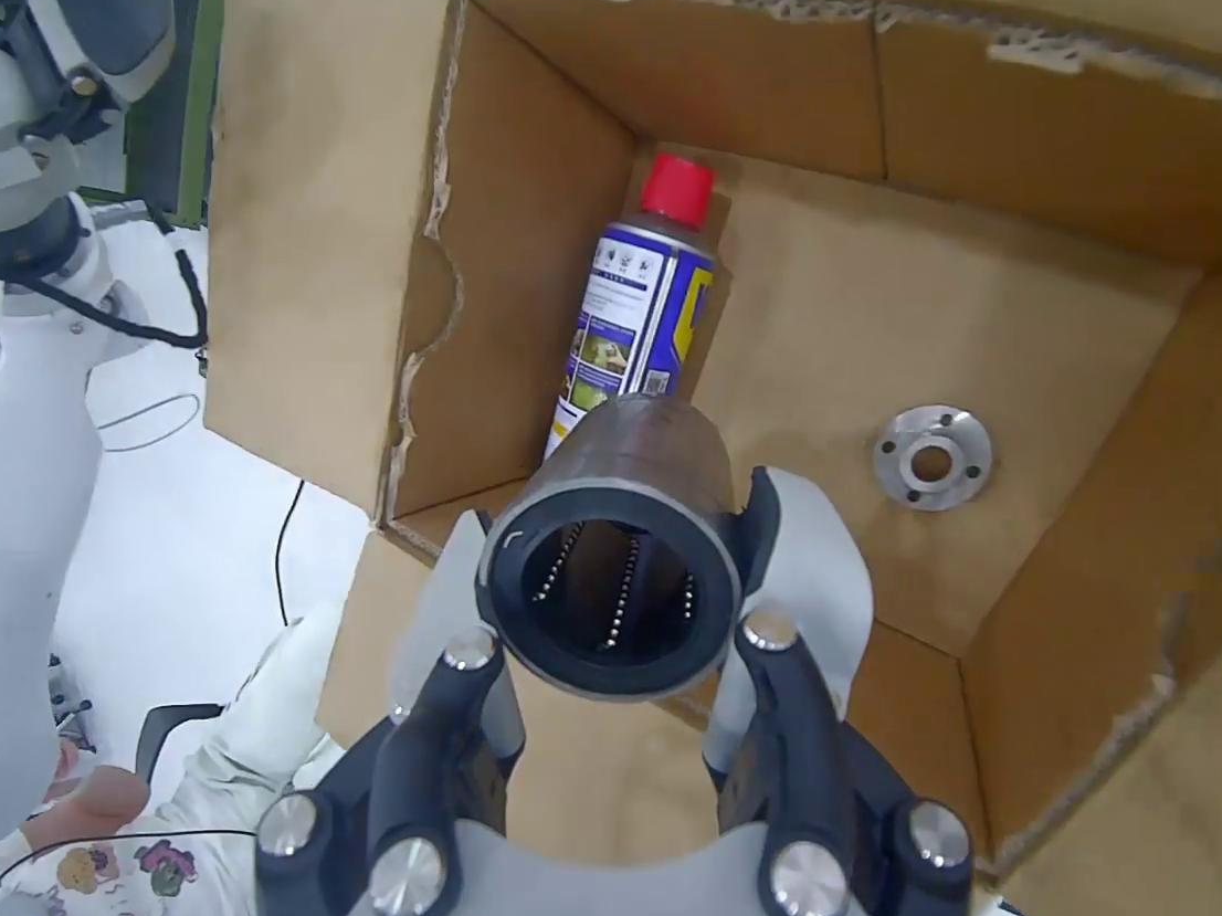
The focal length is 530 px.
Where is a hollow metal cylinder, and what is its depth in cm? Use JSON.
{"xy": [607, 580], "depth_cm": 12.7}
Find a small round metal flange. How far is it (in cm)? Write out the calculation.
Pixel: (936, 451)
Opposite edges: (874, 458), (993, 458)
Size in the image = 993 - 874 = 119 px
Real size: about 6.1 cm
Depth = focal length * real size / size in the image = 530 * 6.1 / 119 = 27.2 cm
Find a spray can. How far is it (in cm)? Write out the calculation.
Pixel: (651, 272)
Opposite edges: (583, 299), (694, 328)
Size in the image = sqrt((694 - 583)^2 + (328 - 299)^2) = 115 px
Real size: about 6.3 cm
Depth = focal length * real size / size in the image = 530 * 6.3 / 115 = 29.0 cm
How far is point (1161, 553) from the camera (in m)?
0.166
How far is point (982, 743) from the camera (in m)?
0.229
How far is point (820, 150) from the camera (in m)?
0.239
